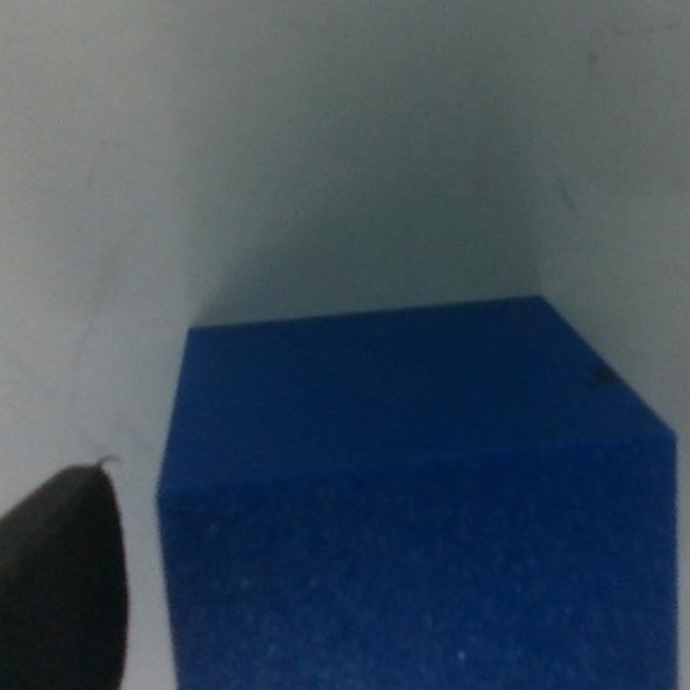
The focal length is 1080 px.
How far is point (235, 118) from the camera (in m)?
0.142
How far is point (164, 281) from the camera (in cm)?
14.5
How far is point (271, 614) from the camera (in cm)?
10.7
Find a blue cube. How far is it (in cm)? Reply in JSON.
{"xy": [420, 497], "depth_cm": 10.6}
